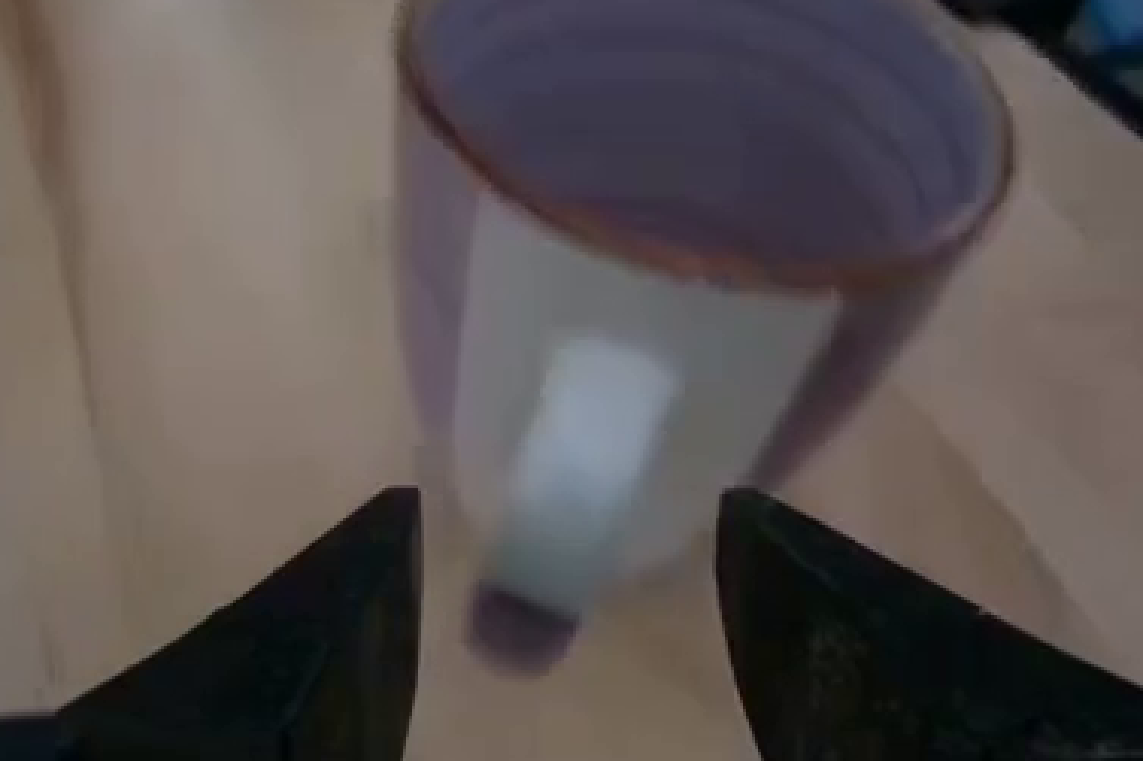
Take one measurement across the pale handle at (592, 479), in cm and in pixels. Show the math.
Actual size ≈ 1.6 cm
Edges: (516, 454), (640, 495)
Size in the image = sqrt((640 - 516)^2 + (495 - 454)^2) = 131 px
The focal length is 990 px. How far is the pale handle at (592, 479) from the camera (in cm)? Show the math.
Depth = focal length * actual size / size in the image = 990 * 1.6 / 131 = 12.1 cm
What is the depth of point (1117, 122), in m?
0.327
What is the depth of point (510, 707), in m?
0.183
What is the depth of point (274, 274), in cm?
24.2
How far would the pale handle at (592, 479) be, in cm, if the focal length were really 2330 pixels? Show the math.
Depth = focal length * actual size / size in the image = 2330 * 1.6 / 131 = 28.5 cm
